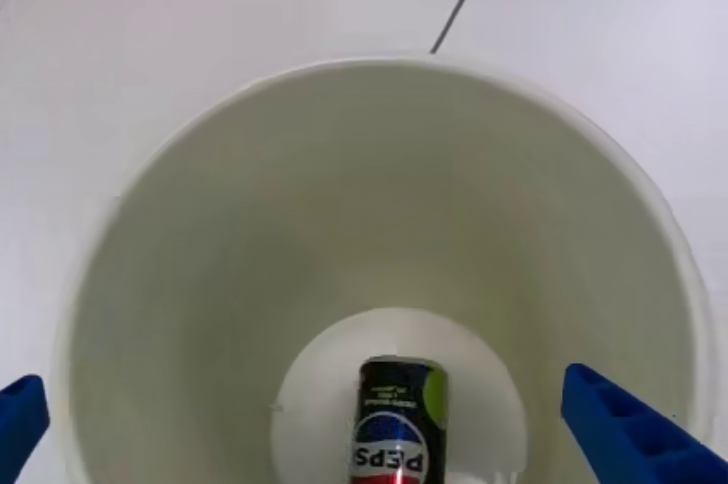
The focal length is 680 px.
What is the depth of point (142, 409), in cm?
26.4
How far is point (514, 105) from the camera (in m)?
0.25
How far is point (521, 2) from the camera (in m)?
0.55
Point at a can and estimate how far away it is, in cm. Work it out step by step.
Pixel: (399, 446)
Edges: (351, 465), (444, 468)
Apparent size = sqrt((444 - 351)**2 + (468 - 465)**2) = 93 px
True size ~ 4.6 cm
Depth = focal length * true size / apparent size = 680 * 4.6 / 93 = 33.6 cm
